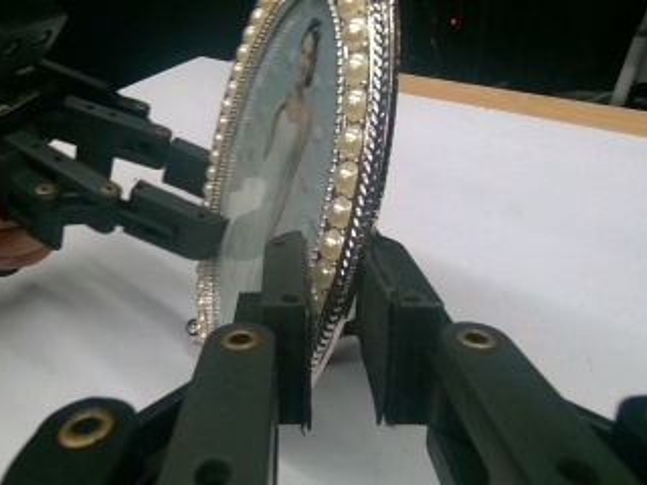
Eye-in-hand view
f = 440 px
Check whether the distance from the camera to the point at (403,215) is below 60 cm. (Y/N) Y
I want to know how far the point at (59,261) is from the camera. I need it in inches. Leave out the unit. 11
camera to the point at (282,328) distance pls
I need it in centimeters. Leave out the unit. 7
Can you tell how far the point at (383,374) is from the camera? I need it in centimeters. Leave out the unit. 8
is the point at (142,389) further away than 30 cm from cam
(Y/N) N
